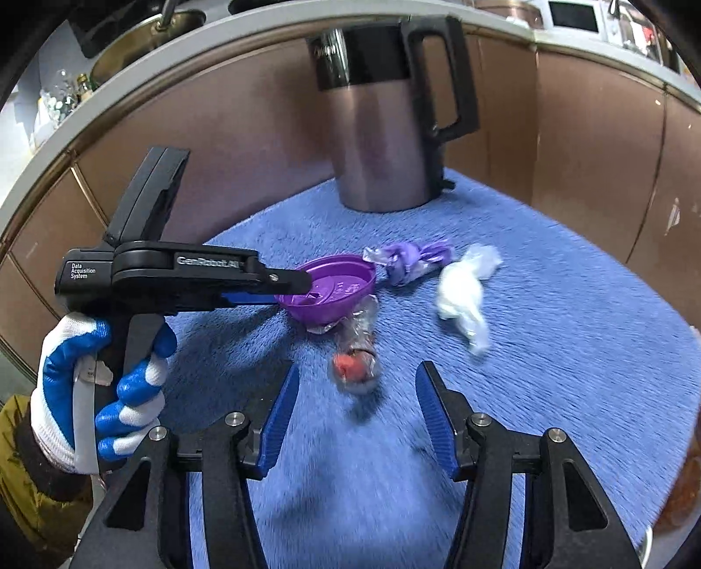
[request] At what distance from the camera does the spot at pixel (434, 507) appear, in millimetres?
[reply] 115 mm.
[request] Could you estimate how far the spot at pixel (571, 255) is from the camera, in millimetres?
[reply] 216 mm.
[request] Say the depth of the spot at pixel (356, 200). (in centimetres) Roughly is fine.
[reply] 34 cm.
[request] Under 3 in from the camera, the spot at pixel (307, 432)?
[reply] No.
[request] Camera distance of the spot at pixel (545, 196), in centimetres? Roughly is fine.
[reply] 77 cm.
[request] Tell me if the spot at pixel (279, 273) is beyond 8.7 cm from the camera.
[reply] Yes.
